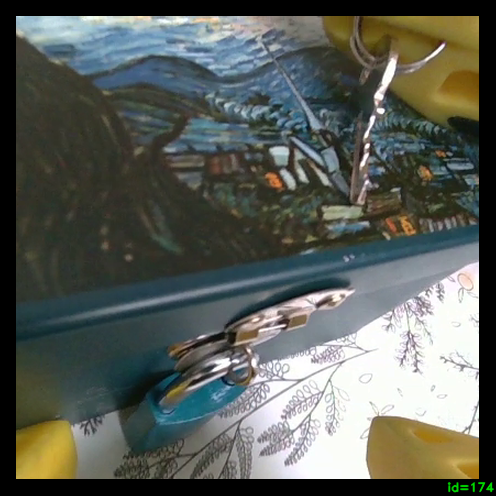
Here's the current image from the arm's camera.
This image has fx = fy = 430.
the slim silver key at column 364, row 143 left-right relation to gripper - right
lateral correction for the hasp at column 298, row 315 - right
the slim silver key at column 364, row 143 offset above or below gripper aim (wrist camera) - up 61 mm
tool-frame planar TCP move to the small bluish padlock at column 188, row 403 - left 7 mm, up 11 mm
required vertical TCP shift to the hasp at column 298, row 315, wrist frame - up 36 mm
